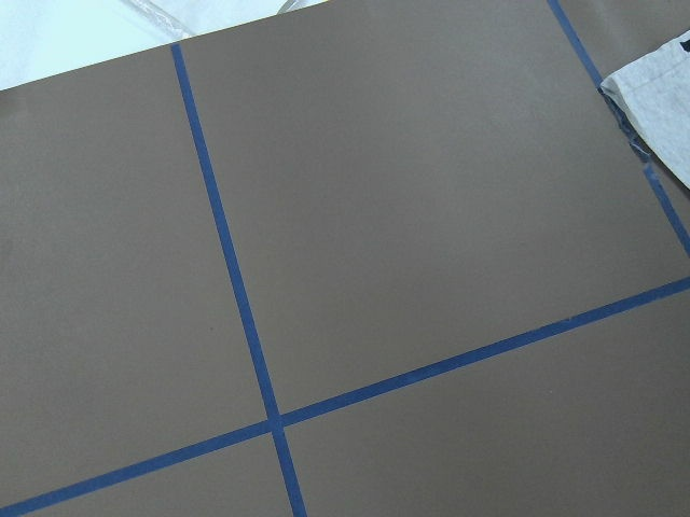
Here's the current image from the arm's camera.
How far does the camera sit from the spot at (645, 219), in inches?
18.3
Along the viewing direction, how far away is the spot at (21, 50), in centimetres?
64.2
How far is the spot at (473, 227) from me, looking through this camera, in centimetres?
46.5
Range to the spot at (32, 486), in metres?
0.405
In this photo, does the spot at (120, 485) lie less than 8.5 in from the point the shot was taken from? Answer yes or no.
No.
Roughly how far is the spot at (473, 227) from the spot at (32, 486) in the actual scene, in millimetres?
435
